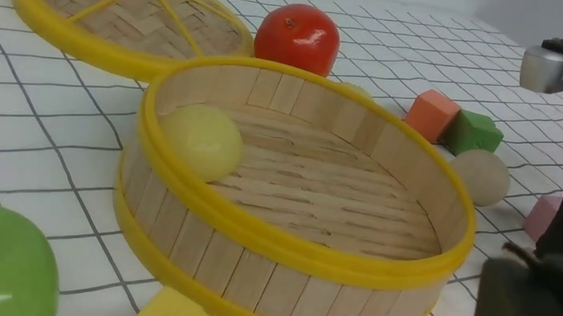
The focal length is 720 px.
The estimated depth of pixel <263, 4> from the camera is 0.833 metres.
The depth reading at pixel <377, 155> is 0.538 metres.
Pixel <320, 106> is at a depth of 0.552 metres.
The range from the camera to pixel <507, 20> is 1.246 metres.
